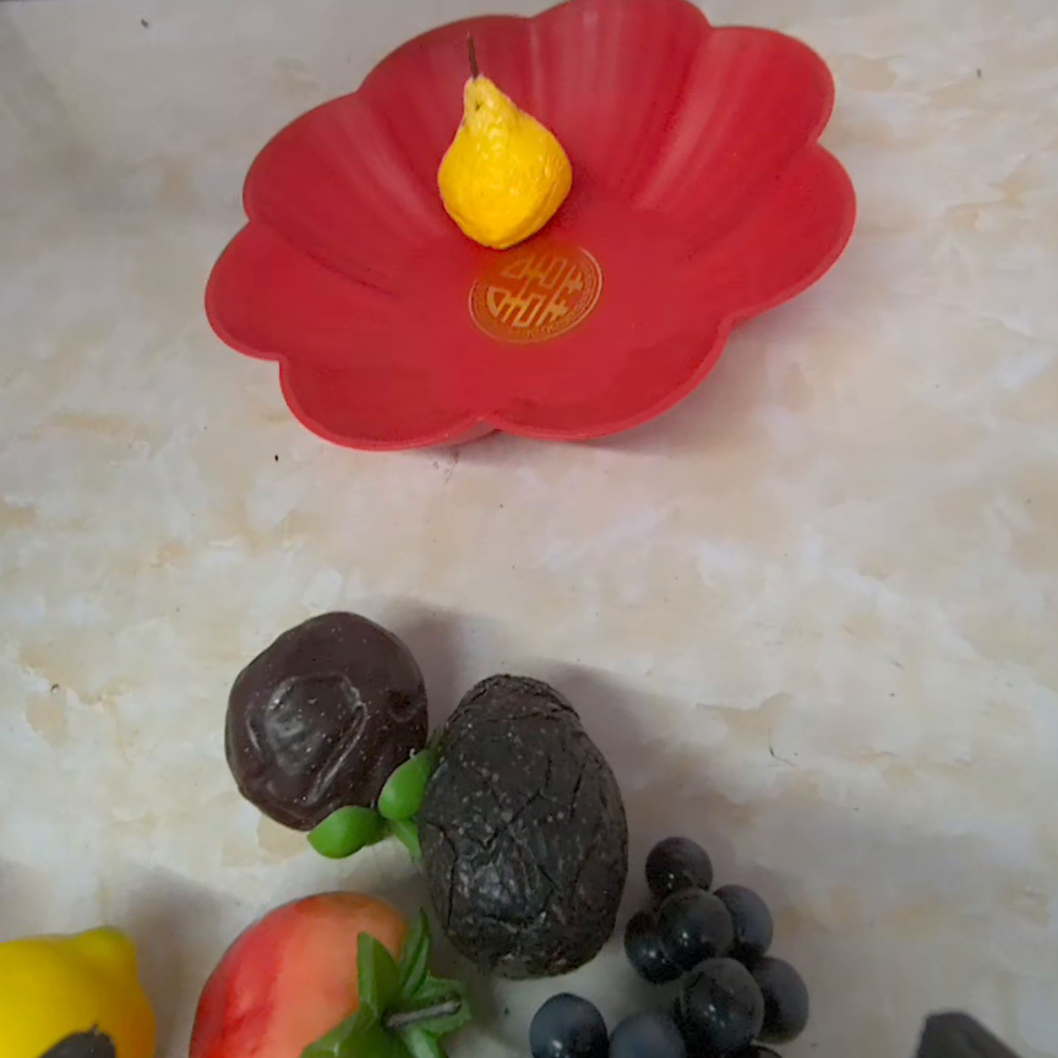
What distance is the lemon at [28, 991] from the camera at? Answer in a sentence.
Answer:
The lemon at [28, 991] sits about 20.7 centimetres away.
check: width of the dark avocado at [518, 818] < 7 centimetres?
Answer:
Yep
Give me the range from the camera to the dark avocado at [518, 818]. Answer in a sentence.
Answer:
It's 20.1 centimetres away.
